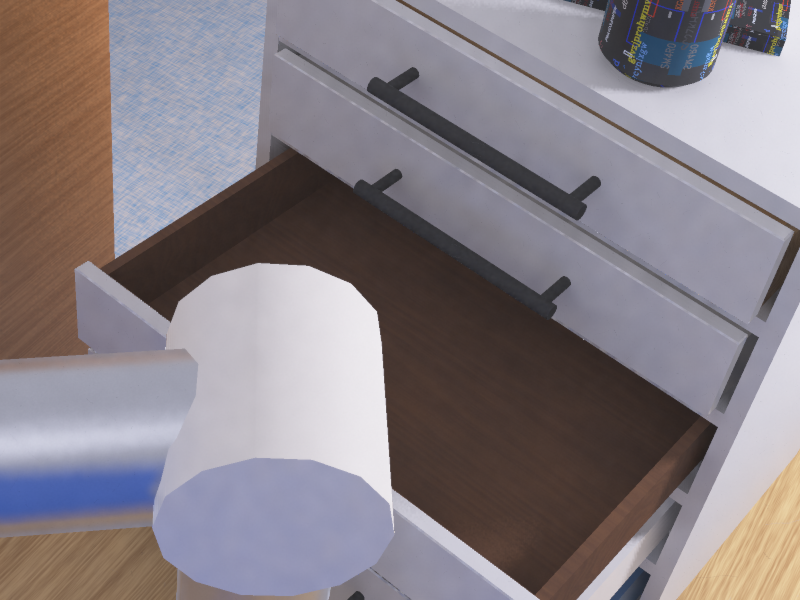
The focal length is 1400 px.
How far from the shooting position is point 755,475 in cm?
108.6

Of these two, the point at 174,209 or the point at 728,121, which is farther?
the point at 174,209

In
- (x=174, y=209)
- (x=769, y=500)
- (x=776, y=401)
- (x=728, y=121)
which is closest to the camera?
(x=728, y=121)

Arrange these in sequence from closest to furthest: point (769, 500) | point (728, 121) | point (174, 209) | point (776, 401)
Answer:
1. point (728, 121)
2. point (776, 401)
3. point (769, 500)
4. point (174, 209)

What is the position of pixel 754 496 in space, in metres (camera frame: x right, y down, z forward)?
(0.292, 0.162, 1.157)

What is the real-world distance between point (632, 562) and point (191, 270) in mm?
380

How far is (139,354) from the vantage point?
617mm

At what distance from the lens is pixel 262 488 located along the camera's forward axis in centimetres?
57.3

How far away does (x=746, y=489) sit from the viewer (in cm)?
108.9

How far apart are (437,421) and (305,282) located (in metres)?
0.36

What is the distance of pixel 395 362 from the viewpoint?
1000 mm

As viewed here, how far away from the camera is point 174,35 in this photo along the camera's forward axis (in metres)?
2.59

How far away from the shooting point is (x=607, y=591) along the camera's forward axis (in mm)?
962

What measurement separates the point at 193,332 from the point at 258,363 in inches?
1.84

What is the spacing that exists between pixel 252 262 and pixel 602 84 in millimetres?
333

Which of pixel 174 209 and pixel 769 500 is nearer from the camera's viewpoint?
pixel 769 500

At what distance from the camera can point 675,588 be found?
1.07 metres

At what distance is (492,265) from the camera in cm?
90.2

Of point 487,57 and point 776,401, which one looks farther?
point 776,401

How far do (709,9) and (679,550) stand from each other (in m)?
0.39

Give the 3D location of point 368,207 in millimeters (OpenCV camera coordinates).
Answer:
(-25, -73, 1112)

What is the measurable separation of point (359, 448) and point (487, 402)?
41.1cm

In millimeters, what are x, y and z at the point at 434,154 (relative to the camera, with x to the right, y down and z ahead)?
(23, -96, 928)
